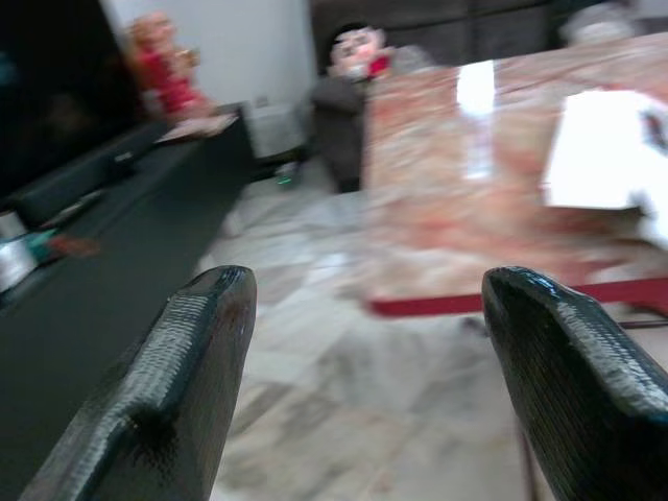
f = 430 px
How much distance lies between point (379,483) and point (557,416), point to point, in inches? 36.3 in
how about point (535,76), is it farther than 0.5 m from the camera Yes
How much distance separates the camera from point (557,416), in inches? 2.7 in
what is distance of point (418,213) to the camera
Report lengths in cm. 39.5 cm
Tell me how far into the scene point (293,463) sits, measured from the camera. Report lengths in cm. 93.1 cm
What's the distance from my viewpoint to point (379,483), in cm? 86.7 cm
